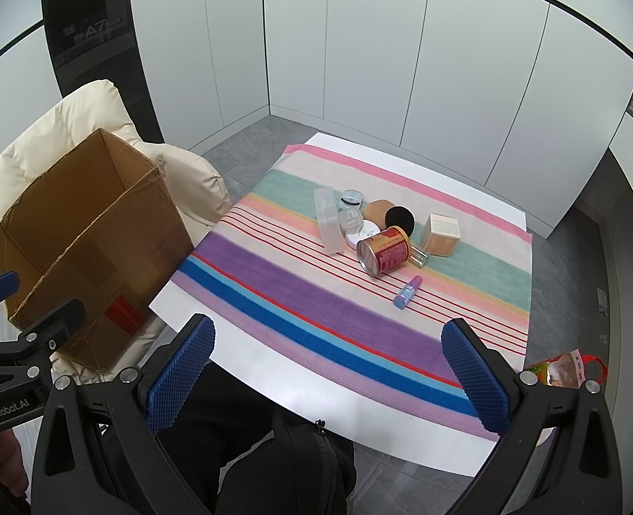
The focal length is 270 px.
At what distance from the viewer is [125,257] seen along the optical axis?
11.97 inches

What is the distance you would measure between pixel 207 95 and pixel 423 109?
3.533ft

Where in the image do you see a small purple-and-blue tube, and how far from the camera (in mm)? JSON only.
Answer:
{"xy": [407, 292], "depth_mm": 365}

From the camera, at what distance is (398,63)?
925mm

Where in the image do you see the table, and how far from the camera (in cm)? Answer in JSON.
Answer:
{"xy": [281, 373], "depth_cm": 32.1}

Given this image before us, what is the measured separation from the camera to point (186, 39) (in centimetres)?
83.5

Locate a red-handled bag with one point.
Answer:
(563,370)

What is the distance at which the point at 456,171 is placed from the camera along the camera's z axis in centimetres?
114.2

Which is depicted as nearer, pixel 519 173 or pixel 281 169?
pixel 281 169

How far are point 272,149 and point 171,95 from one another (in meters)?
0.618

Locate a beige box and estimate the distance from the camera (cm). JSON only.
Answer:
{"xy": [442, 234], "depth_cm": 38.3}

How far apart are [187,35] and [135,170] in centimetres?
100.1

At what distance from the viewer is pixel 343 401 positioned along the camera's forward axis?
0.299m

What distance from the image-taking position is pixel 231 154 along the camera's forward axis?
1353 millimetres

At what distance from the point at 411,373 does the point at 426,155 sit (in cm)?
116.4

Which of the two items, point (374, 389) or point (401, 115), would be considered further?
point (401, 115)

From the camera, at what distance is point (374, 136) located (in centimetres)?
130.0

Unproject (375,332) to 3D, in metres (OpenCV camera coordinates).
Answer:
(0.079, 0.101, 0.351)

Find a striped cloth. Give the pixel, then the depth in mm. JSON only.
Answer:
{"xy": [325, 297], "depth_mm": 382}

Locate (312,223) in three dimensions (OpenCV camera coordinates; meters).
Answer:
(-0.006, -0.058, 0.458)

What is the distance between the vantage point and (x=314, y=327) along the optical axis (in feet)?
1.168

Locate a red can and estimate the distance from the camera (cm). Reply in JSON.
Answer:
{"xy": [383, 251], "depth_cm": 36.5}
